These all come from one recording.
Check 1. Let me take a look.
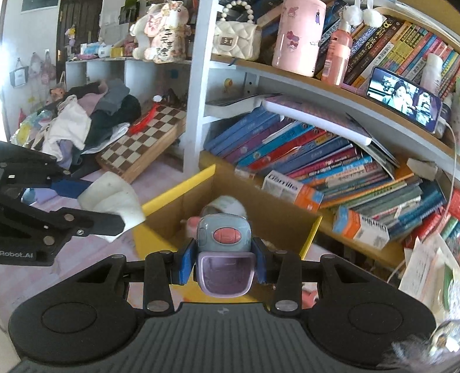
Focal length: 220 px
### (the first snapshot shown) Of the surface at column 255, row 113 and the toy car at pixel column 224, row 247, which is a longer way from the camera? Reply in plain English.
Looks like the surface at column 255, row 113.

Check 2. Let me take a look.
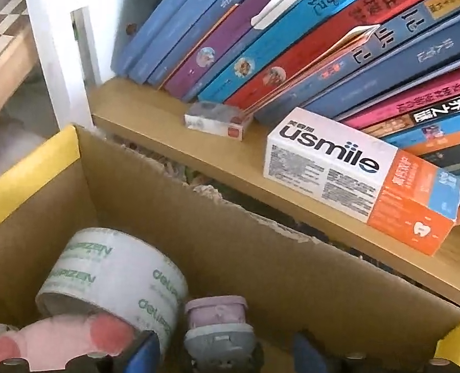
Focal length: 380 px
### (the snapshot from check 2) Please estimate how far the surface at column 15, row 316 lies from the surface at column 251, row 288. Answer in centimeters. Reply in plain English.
Roughly 16.2 centimeters in a straight line.

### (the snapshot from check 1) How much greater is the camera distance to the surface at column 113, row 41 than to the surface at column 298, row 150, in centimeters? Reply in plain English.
40.4 centimeters.

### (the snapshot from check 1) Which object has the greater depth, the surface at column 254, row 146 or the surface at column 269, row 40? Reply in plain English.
It would be the surface at column 254, row 146.

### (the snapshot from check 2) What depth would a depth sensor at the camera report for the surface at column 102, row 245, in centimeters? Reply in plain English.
The depth is 19.3 centimeters.

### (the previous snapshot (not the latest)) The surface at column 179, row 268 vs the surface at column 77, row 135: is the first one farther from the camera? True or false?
False

